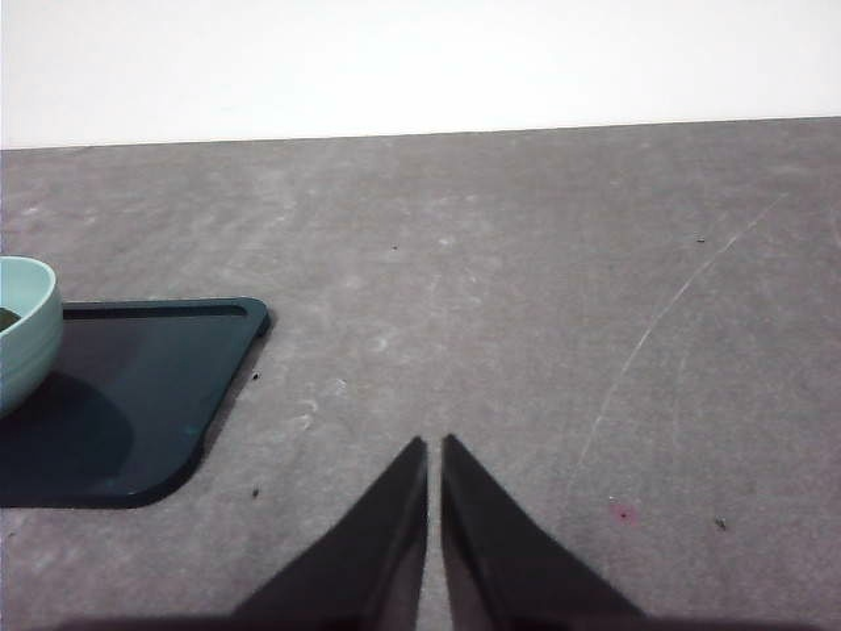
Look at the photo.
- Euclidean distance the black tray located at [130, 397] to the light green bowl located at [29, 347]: 5.5 cm
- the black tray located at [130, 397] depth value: 31.9 cm
